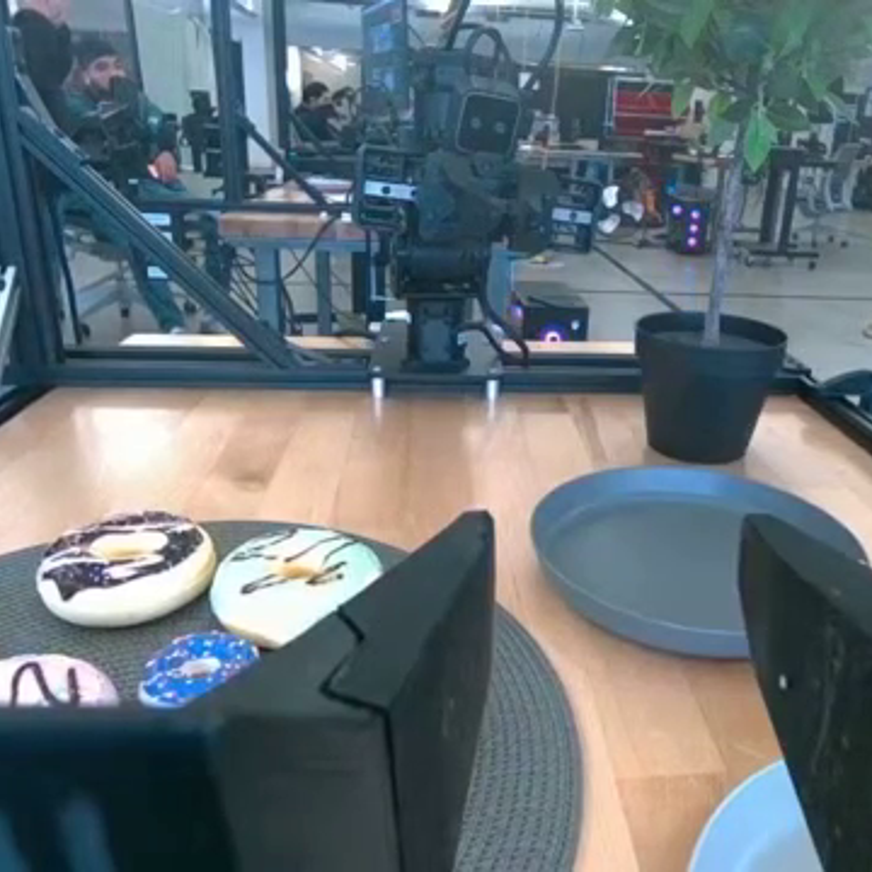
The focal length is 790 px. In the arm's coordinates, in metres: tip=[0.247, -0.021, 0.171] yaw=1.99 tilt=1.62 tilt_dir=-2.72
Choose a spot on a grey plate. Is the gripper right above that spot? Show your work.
Grey plate: pixel (635, 529)
Where the gripper would land: below the image
Gap right in the image ≈ 0.060 m
Gap up in the image ≈ 0.360 m
Image right, in the arm's axes = (cos(yaw), sin(yaw)) = (cos(1.99), sin(1.99)) = (-0.407, 0.913)
Image up, in the arm's axes = (-sin(yaw), cos(yaw)) = (-0.913, -0.407)
Move = gap right × image right + gap up × image up = 0.060 × (-0.407, 0.913) + 0.360 × (-0.913, -0.407) = (-0.353, -0.092) m
Target = tip + move = (0.247, -0.021) + (-0.353, -0.092) = (-0.106, -0.113) m
Length of the move = √((-0.353)² + (-0.092)²) = 0.365 m
Lined up (within 0.02 m)? 0.365 ≥ 0.02, so no
